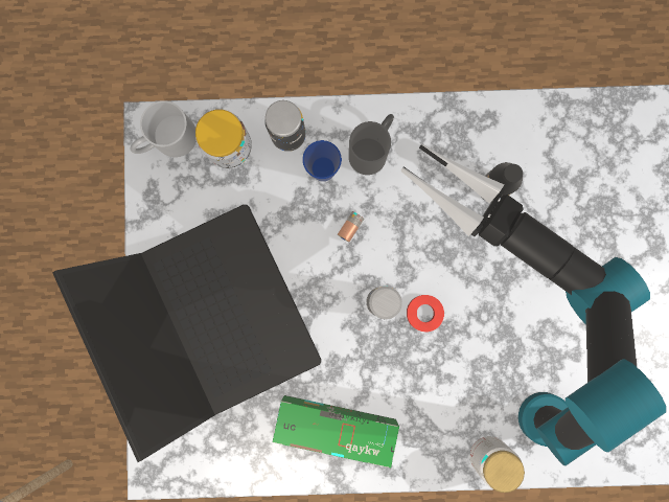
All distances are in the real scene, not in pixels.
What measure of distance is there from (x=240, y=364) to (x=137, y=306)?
205 mm

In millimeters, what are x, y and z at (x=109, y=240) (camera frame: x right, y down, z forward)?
(-728, -35, 2180)

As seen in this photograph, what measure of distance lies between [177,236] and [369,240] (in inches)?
13.64

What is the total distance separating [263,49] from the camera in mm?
2217

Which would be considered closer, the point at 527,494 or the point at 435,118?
the point at 435,118

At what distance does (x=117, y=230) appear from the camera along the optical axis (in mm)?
2182

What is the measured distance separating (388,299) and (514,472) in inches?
13.46

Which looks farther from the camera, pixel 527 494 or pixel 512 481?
pixel 527 494

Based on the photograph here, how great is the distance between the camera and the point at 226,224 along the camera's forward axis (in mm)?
1213

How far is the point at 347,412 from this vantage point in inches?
45.66

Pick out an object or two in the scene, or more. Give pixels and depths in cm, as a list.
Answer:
- box (336, 431): 113.0 cm
- mug (165, 130): 123.3 cm
- can (384, 302): 108.0 cm

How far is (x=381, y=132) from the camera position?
115.2cm

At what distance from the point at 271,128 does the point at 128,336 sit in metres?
0.41

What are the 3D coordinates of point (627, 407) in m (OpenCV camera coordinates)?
(0.299, 0.159, 0.687)

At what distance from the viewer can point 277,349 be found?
1.20 meters

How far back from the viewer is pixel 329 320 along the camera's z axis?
1212mm

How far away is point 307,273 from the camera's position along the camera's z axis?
1218 millimetres
